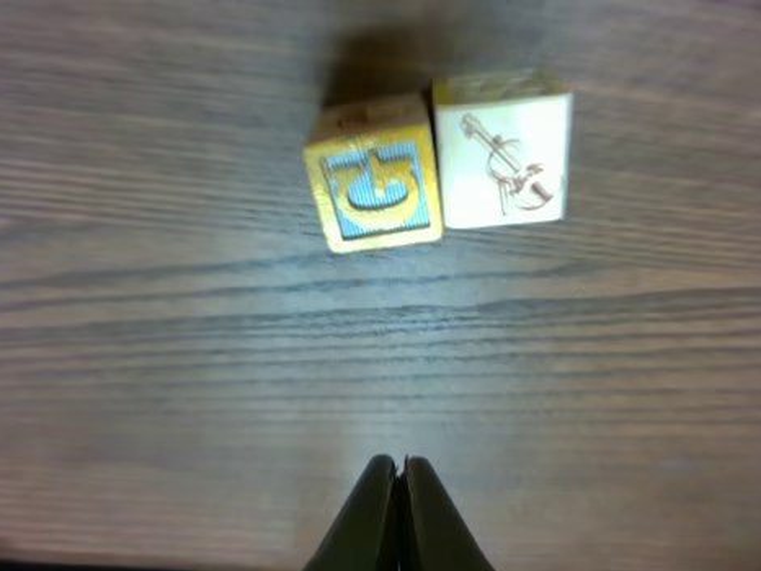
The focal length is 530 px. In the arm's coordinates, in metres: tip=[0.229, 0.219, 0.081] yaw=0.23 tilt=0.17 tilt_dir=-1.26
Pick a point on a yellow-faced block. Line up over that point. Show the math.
Yellow-faced block: pixel (371, 147)
Going straight down, the gripper lands at: (394, 244)
Offset right in the image ≈ -0.005 m
Offset up in the image ≈ 0.042 m
Image right, in the arm's axes = (cos(yaw), sin(yaw)) = (cos(0.23), sin(0.23)) = (0.974, 0.228)
Image up, in the arm's axes = (-sin(yaw), cos(yaw)) = (-0.228, 0.974)
Move = offset right × image right + offset up × image up = -0.005 × (0.974, 0.228) + 0.042 × (-0.228, 0.974) = (-0.014, 0.040) m
Goal = tip + move = (0.229, 0.219) + (-0.014, 0.040) = (0.215, 0.259) m
Distance to move = √((-0.014)² + 0.040²) = 0.042 m
Lined up to begin with (within 0.02 m)? 0.042 ≥ 0.02, so no
